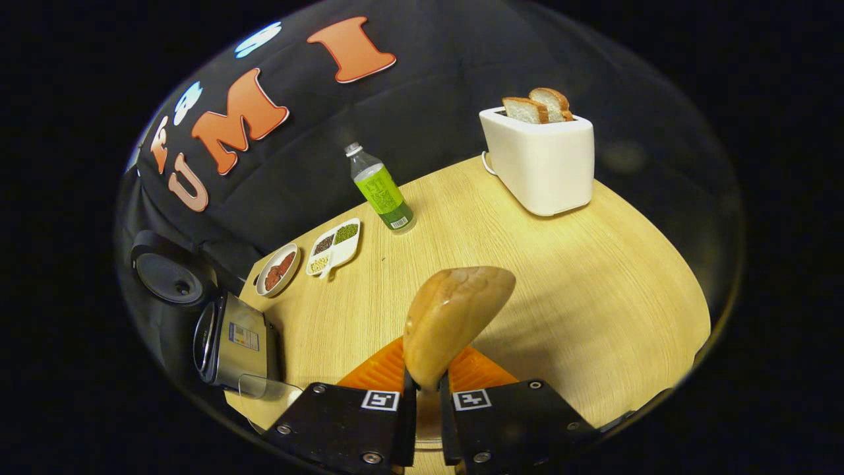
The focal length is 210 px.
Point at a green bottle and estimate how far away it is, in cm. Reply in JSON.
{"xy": [370, 175], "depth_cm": 31.5}
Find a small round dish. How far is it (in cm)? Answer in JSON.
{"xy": [291, 248], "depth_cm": 54.1}
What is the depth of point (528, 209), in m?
0.29
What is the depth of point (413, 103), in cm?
42.7
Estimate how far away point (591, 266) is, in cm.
19.9
